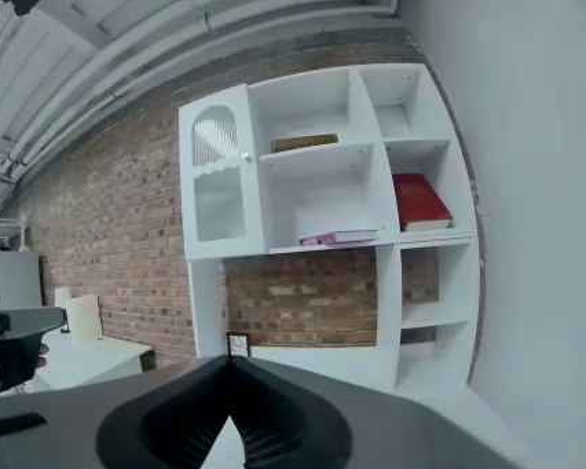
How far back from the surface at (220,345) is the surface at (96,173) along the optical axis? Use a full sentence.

Seen from the camera, the surface at (96,173) lies further off than the surface at (220,345) by about 287 mm.

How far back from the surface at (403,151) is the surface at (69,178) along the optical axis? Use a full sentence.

Seen from the camera, the surface at (69,178) lies further off than the surface at (403,151) by about 425 mm.

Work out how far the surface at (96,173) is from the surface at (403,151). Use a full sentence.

distance from the surface at (96,173) to the surface at (403,151) is roughly 1910 mm

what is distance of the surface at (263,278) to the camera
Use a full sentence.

From the look of it, the surface at (263,278) is 965 mm from the camera.

